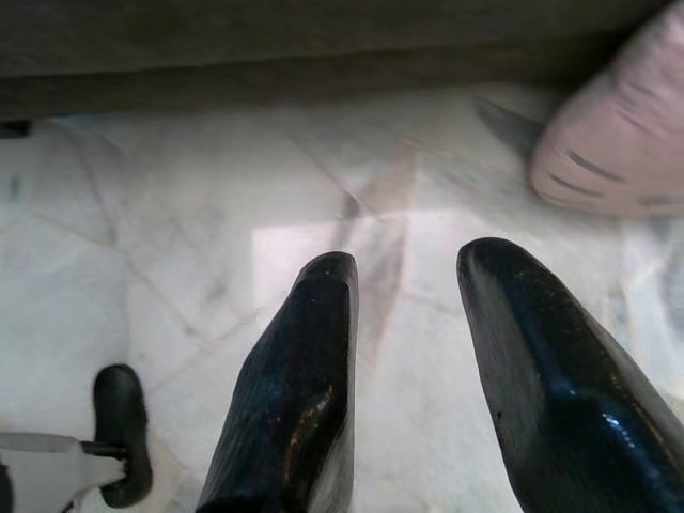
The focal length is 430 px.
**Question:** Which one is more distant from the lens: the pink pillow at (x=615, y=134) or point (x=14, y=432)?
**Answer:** Point (x=14, y=432)

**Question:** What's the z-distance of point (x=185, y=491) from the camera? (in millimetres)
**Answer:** 616 millimetres

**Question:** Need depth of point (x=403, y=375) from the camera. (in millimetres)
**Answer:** 641 millimetres

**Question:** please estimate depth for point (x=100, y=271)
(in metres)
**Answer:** 0.668 metres

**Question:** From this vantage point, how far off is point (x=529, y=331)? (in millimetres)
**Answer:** 64 millimetres

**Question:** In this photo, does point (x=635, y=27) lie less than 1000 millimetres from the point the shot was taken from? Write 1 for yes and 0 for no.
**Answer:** 1

